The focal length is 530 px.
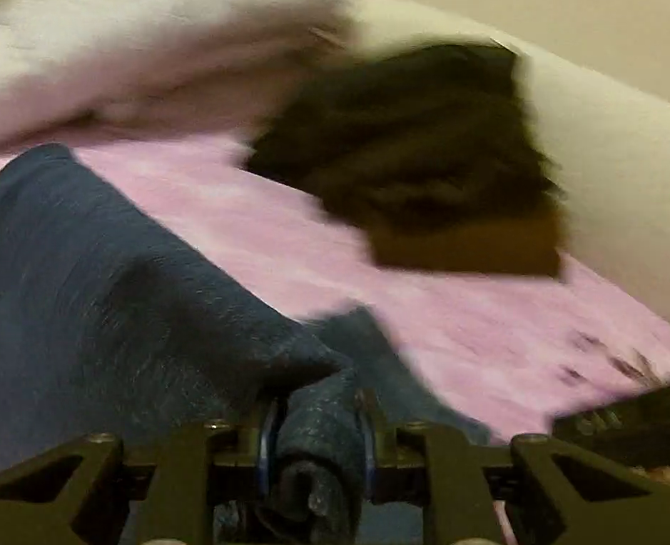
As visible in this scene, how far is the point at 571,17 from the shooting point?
0.732 metres

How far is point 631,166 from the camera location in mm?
627

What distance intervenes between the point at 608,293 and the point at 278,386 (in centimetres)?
48.9

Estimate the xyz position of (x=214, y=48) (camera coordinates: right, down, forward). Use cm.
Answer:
(-15.4, -28.9, 63.2)

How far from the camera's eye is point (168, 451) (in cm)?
8.8

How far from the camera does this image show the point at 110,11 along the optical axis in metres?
0.582

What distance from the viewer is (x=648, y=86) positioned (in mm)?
678

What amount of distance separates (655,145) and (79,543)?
75.2 cm

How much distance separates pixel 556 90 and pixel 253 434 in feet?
2.354

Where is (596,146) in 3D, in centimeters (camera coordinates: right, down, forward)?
(35.4, -16.9, 64.8)

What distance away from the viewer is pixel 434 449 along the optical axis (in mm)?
92

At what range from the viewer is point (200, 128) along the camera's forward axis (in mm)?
681

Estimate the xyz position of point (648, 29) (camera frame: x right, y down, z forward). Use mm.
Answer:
(483, -370, 652)

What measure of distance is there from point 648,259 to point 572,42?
0.376 meters

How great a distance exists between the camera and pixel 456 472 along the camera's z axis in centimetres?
8.3

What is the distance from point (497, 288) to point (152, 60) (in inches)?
18.95

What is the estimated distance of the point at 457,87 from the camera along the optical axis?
60.3cm
